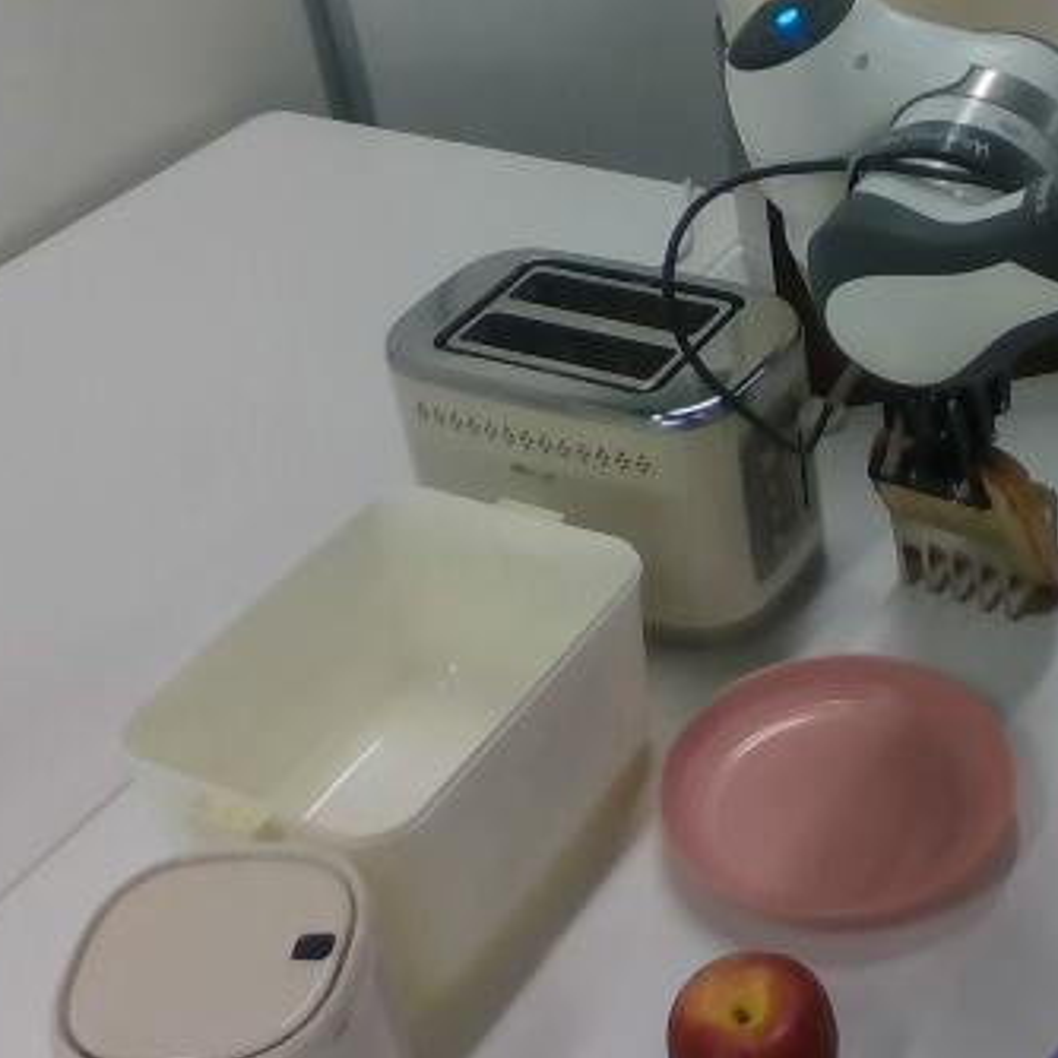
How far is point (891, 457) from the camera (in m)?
1.055
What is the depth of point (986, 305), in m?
0.808
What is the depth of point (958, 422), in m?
1.071
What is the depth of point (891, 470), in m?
1.053
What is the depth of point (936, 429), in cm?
106.4
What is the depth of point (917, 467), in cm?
105.3
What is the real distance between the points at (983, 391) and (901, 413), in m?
0.063
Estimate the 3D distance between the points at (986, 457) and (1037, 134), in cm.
31.3
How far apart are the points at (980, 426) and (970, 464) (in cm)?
2.3
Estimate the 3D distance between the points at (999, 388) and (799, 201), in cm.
23.5
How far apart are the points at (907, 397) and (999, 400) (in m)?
0.100
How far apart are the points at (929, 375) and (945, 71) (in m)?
0.141
